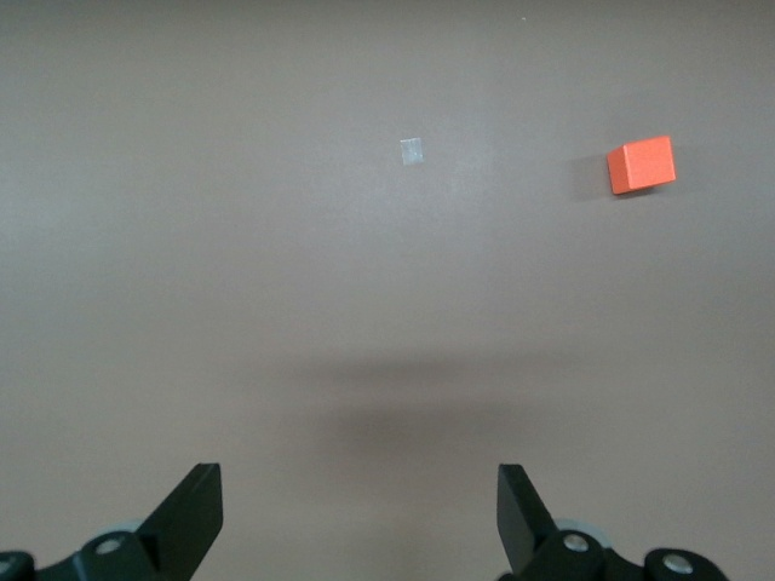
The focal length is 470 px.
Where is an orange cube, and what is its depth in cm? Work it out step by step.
Position in the image: (638, 164)
Opposite edges: (636, 142), (646, 187)
Size in pixels = √((646 − 636)² + (187 − 142)²) = 46 px
True size ≈ 4.9 cm
Distance = focal length × true size / size in pixels = 470 × 4.9 / 46 = 50.1 cm
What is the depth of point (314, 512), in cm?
60.9
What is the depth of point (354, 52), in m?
0.548
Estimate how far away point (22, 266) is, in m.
0.604
